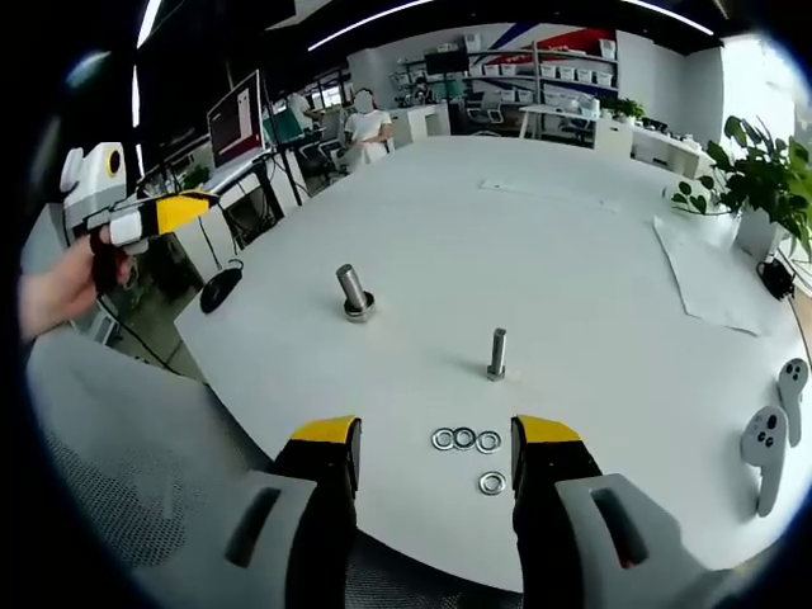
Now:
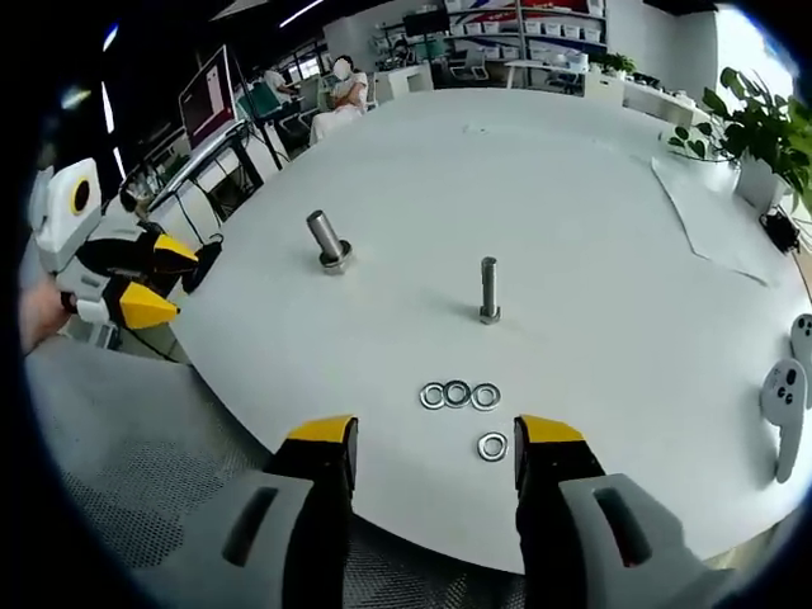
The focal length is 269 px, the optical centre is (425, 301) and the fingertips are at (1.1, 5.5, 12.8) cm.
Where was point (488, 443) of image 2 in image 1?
[489, 480]
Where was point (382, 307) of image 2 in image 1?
[400, 358]
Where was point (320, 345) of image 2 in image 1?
[341, 386]
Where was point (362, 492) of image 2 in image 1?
[365, 509]
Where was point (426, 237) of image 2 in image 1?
[443, 296]
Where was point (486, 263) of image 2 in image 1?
[497, 333]
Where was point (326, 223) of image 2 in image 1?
[354, 278]
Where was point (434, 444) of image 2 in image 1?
[442, 479]
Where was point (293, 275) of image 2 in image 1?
[316, 317]
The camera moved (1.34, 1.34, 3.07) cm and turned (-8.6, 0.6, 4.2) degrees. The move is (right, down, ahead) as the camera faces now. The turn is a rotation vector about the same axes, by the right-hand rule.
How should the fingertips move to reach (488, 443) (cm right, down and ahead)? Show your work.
Same point in image 1: (489, 480)
Lens distortion: too large to triangulate
Depth ≈ 14.9 cm
Right of the camera ≈ 4.0 cm
Down from the camera ≈ 8.9 cm
Offset = (right, down, depth) - fingertips = (4.0, 8.9, 14.9) - (1.1, 5.5, 12.8) = (2.9, 3.4, 2.1) cm
Would closing now pinch that exact spot? no
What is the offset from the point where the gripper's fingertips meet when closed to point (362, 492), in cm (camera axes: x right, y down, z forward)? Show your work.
Same point in image 1: (365, 509)
Lens distortion: too large to triangulate
Depth ≈ 14.2 cm
Right of the camera ≈ -4.2 cm
Down from the camera ≈ 12.7 cm
Offset = (right, down, depth) - fingertips = (-4.2, 12.7, 14.2) - (1.1, 5.5, 12.8) = (-5.3, 7.2, 1.4) cm
Would closing now pinch that exact spot? no
